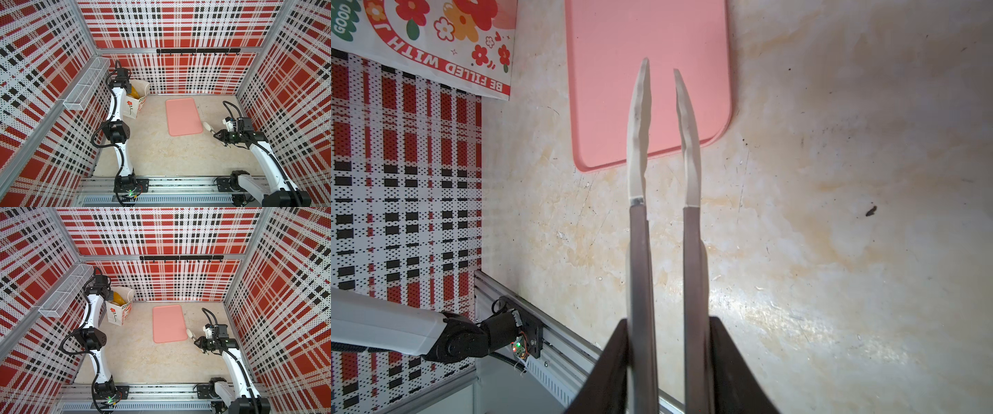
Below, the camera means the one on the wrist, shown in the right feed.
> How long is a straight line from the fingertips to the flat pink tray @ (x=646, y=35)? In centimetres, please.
32.4 cm
